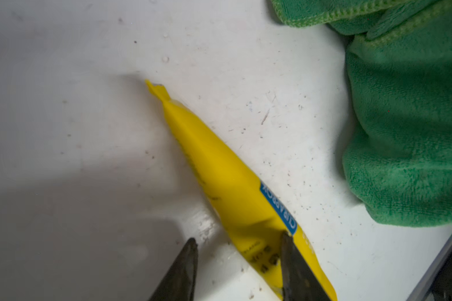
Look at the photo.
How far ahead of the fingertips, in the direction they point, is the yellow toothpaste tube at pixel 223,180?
0.008 meters
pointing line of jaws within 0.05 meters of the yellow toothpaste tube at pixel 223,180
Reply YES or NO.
YES
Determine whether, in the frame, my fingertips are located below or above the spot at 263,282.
above
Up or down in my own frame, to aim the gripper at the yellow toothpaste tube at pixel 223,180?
up
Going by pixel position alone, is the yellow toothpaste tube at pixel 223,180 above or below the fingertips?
above
